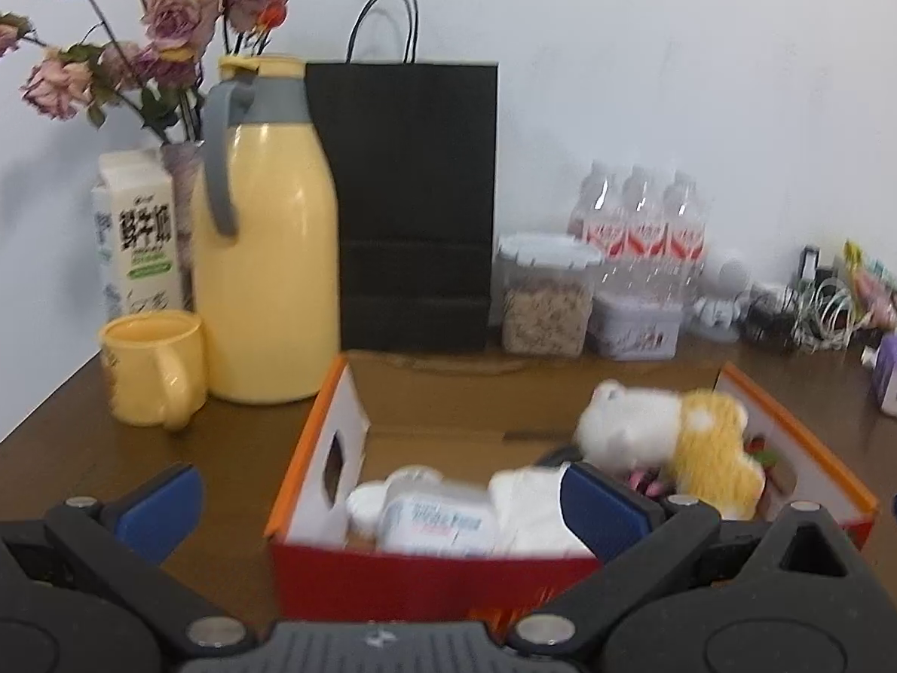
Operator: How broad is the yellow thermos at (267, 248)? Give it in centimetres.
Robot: Looks like 14 centimetres.
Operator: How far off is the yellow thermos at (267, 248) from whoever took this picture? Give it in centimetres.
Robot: About 48 centimetres.
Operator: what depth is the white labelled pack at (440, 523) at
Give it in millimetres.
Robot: Somewhere near 277 millimetres.
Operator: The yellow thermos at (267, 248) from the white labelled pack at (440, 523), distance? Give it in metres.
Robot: My estimate is 0.29 metres.
